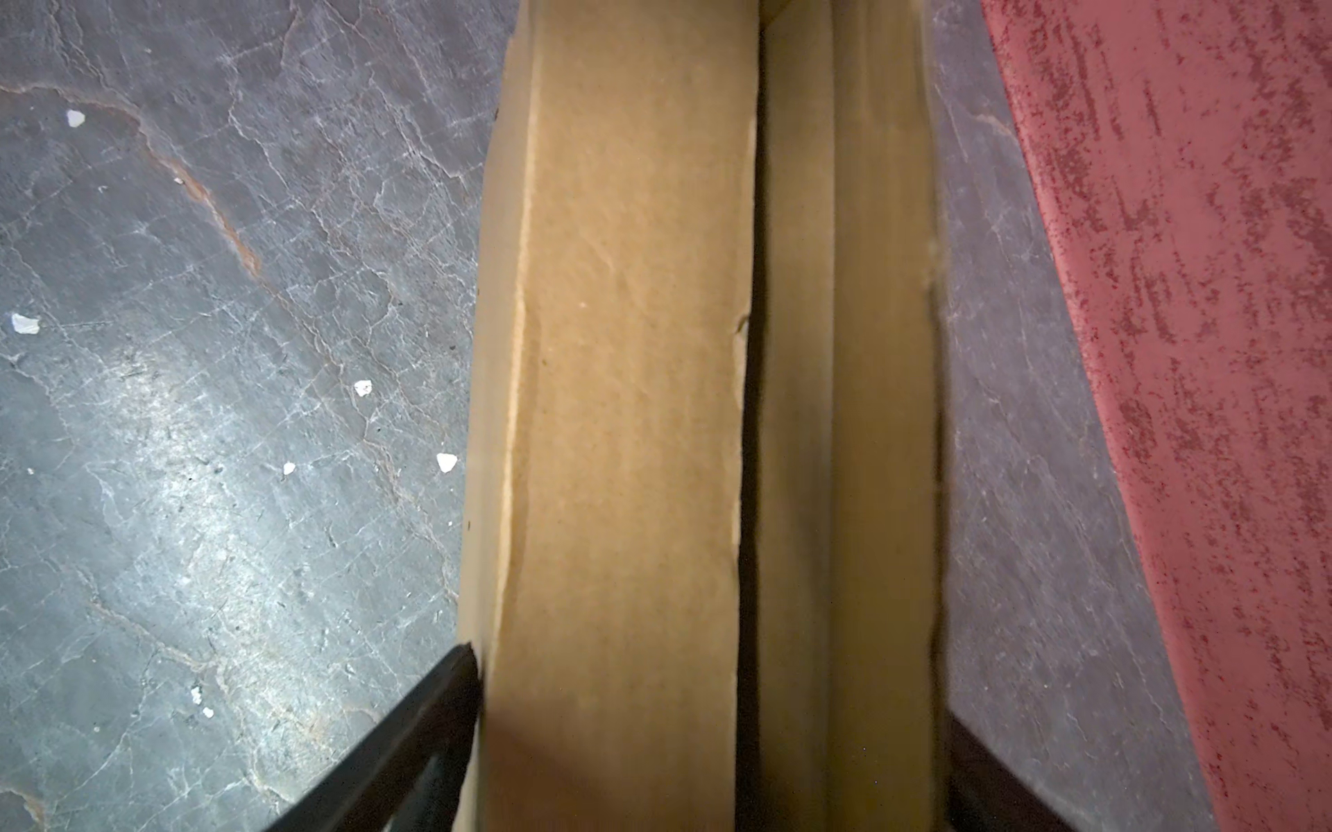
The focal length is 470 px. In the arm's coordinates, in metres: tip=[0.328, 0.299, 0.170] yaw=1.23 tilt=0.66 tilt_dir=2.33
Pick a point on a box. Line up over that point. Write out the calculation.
Box: at (626, 361)
Going straight down, the gripper lands at: (558, 547)
Gap right in the image ≈ -0.012 m (measured parallel to the ground, though from here the point appears right of the landing spot)
Gap up in the image ≈ 0.056 m
Image right, in the arm's axes = (cos(yaw), sin(yaw)) = (cos(1.23), sin(1.23)) = (0.334, 0.942)
Image up, in the arm's axes = (-sin(yaw), cos(yaw)) = (-0.942, 0.334)
Move = gap right × image right + gap up × image up = -0.012 × (0.334, 0.942) + 0.056 × (-0.942, 0.334) = (-0.057, 0.007) m
Target = tip + move = (0.328, 0.299) + (-0.057, 0.007) = (0.271, 0.306) m
Distance to move = √((-0.057)² + 0.007²) = 0.057 m
Already lined up (within 0.02 m)? 0.057 ≥ 0.02, so no
